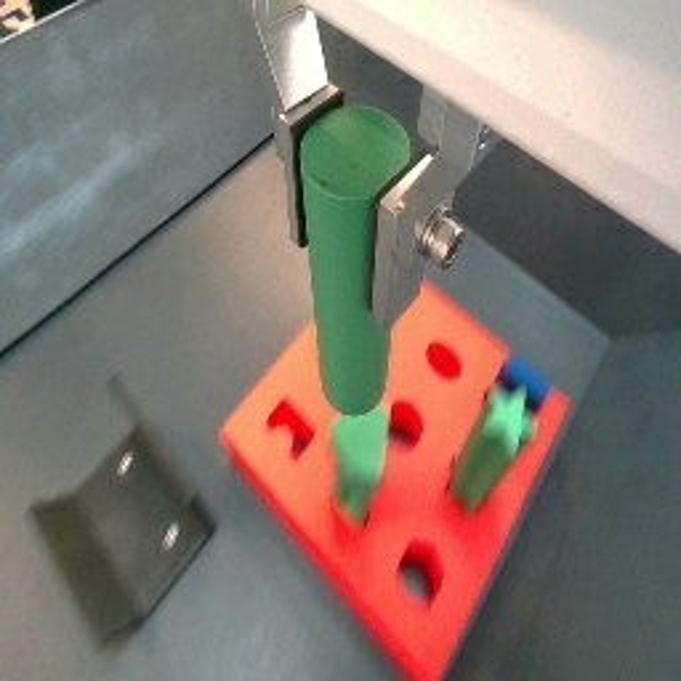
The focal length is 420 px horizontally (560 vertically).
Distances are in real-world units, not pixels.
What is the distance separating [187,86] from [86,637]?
0.50 metres

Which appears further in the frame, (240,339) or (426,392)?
(240,339)

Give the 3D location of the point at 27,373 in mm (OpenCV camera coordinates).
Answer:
(-337, 28, 455)

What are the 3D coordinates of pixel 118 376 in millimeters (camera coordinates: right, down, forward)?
(-236, 30, 454)

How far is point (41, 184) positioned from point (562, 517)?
60.9 centimetres

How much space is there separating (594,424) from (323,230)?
39.7 cm

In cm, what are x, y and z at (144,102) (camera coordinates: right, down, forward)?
(-24.4, -23.2, 53.5)

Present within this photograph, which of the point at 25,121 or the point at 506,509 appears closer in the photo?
the point at 506,509

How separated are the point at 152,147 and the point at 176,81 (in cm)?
7.9

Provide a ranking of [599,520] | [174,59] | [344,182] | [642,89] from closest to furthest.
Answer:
[642,89] → [344,182] → [599,520] → [174,59]

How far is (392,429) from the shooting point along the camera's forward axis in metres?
0.42

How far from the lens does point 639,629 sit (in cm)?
27.2

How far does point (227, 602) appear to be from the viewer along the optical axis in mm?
359

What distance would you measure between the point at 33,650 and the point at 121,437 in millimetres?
147

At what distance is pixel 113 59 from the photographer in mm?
517

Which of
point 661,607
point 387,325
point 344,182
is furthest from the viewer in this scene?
point 661,607

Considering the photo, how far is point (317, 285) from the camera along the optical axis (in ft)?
0.47

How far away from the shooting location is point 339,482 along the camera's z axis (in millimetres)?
314

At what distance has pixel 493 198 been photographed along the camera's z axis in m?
0.50

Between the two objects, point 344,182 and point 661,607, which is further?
point 661,607

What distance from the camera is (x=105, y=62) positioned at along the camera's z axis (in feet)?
1.68

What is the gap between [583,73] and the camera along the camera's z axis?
0.06 meters

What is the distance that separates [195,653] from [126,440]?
167 millimetres
